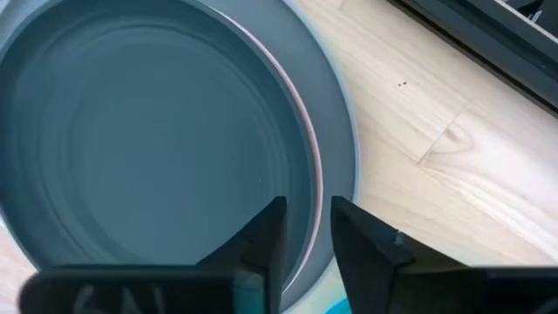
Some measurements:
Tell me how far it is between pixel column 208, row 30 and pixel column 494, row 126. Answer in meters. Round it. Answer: It's about 0.17 m.
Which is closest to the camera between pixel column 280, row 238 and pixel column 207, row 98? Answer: It's pixel column 280, row 238.
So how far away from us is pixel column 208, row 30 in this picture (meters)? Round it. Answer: It's roughly 0.16 m from the lens.
